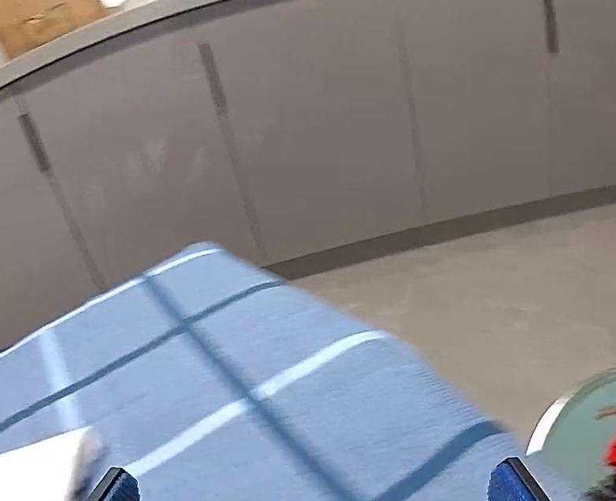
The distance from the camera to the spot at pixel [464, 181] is 121 cm.
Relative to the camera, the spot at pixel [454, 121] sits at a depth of 113 cm.
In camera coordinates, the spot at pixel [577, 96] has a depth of 113 cm.
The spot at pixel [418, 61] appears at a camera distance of 105 cm.
